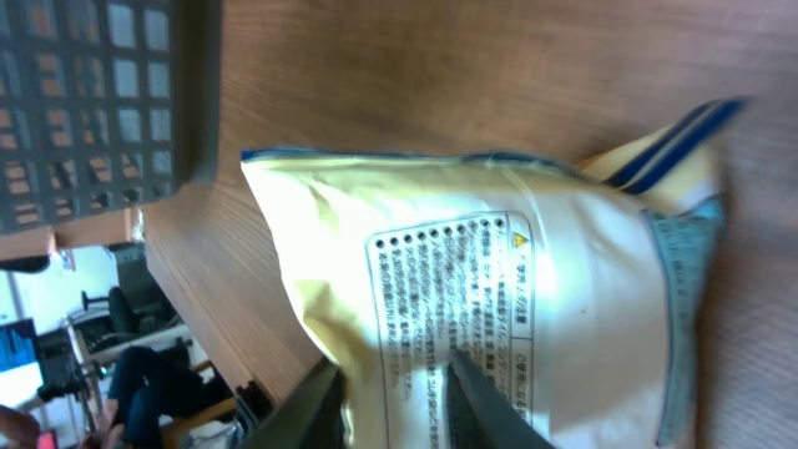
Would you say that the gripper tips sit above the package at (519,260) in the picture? No.
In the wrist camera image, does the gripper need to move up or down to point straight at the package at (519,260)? Move the hand up.
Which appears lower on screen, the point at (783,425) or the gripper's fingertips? The point at (783,425) is lower in the image.
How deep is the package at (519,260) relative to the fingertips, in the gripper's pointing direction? 9 millimeters along the approach axis.
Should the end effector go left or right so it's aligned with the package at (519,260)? That's right.
